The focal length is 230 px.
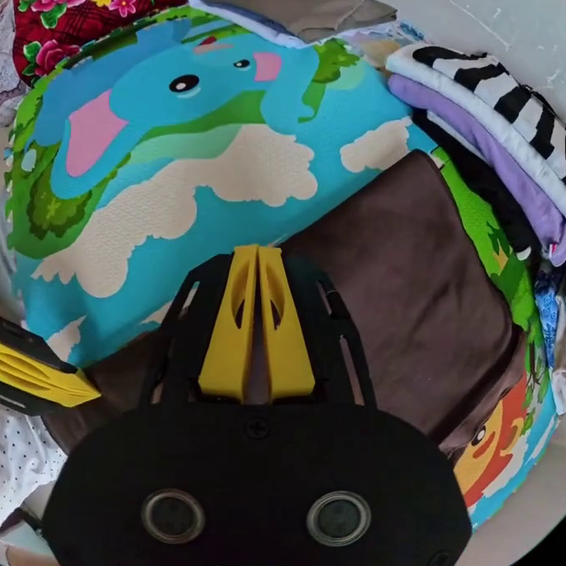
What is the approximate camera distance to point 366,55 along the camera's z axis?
285mm

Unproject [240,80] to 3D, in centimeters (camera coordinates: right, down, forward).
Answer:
(-5.5, -29.2, 25.1)

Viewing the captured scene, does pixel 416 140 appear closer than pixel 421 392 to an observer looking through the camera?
No

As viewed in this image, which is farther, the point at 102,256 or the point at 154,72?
the point at 154,72

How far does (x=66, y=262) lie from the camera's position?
7.63 inches

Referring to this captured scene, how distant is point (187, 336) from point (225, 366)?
0.65 inches

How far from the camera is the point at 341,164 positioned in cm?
24.2

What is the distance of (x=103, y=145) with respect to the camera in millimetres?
218

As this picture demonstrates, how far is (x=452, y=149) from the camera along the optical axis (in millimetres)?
256

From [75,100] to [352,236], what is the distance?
0.52 m

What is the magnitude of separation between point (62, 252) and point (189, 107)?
25.4 centimetres

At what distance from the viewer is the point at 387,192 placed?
0.21 m

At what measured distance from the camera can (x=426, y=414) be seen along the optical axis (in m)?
0.19

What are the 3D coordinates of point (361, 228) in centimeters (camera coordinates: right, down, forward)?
(7.3, -4.8, 20.4)

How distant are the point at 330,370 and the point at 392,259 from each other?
169 millimetres

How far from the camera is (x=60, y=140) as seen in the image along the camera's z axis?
210 mm

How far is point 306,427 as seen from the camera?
51 millimetres

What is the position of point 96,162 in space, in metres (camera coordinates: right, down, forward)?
(-0.246, -0.153, 0.214)

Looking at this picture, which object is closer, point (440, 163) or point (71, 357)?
point (71, 357)

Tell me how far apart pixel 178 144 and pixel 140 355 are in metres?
0.24

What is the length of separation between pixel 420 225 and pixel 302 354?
21.0 cm
